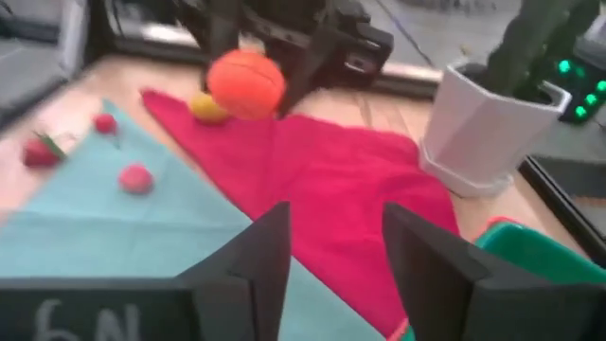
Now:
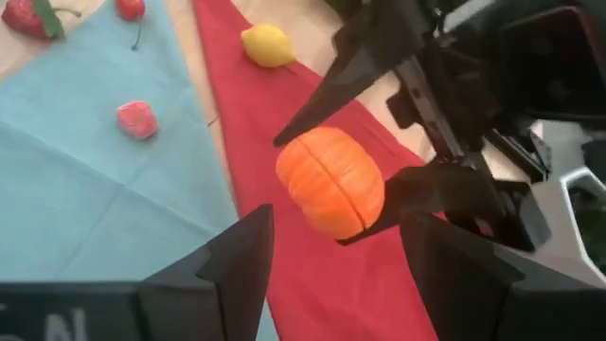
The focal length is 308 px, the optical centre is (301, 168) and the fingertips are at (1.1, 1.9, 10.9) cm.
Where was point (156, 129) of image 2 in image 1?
[152, 178]
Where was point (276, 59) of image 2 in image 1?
[221, 113]
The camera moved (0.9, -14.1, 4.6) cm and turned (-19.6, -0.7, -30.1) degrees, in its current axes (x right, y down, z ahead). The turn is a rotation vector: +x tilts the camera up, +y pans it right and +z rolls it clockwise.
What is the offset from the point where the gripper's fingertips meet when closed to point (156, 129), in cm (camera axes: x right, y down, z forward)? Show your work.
In image 1: (152, 178)
Lens distortion: small
With the camera's turn undone = (152, 178) rotated by (19.6, 0.7, 30.1) degrees = (188, -10)
Disparity in y = -10 - 129 = -139 px
Pixels from centre = -10 - 168 = -178 px
Depth = (focal length · move down - pixels from centre · move ahead) / disparity = (308 · (-14.1) - (-178) · 4.6) / (-139) = (-4342.8 - (-818.8)) / (-139) = -3524 / (-139) = 25.4 cm
Right of the camera = (x - centre x) · depth / focal length = (156 - 301) · 25.4 / 308 = -12.0 cm
Down from the camera = (y - centre y) · depth / focal length = (129 - 168) · 25.4 / 308 = -3.2 cm
From the fingertips = (right, down, depth) - fingertips = (-12.0, -3.2, 25.4) - (1.1, 1.9, 10.9) = (-13.1, -5.1, 14.5) cm
Is that point where the fingertips would close? no
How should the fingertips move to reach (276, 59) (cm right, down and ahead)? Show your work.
In image 1: (221, 113)
Lens distortion: small
With the camera's turn undone = (221, 113) rotated by (19.6, 0.7, 30.1) degrees = (287, -42)
Disparity in y = -42 - 59 = -101 px
Pixels from centre = -42 - 168 = -210 px
Depth = (focal length · move down - pixels from centre · move ahead) / disparity = (308 · (-14.1) - (-210) · 4.6) / (-101) = (-4342.8 - (-966)) / (-101) = -3376.8 / (-101) = 33.4 cm
Right of the camera = (x - centre x) · depth / focal length = (276 - 301) · 33.4 / 308 = -2.7 cm
Down from the camera = (y - centre y) · depth / focal length = (59 - 168) · 33.4 / 308 = -11.8 cm
From the fingertips = (right, down, depth) - fingertips = (-2.7, -11.8, 33.4) - (1.1, 1.9, 10.9) = (-3.8, -13.7, 22.5) cm
Is that point where the fingertips would close? no
